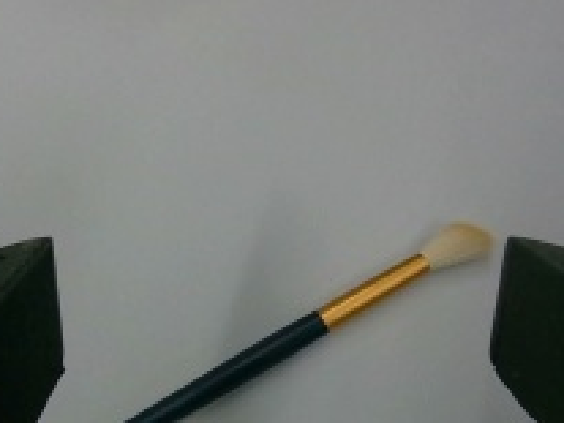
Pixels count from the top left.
measured depth of the surface at <363, 50> ... 21.6 cm.
the paintbrush at <254, 358> depth estimate ... 16.6 cm.
the surface at <557, 96> distance to camera ... 20.8 cm.
the surface at <6, 159> distance from lens ... 19.8 cm.
foreground pick, the surface at <110, 337> vs the surface at <486, 1> ... The surface at <110, 337>.
